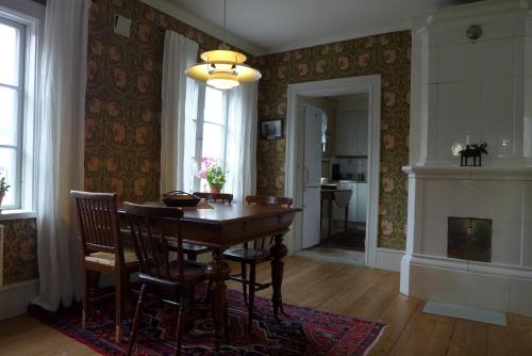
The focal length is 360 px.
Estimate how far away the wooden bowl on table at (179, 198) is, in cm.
260.6
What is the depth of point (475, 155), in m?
3.119
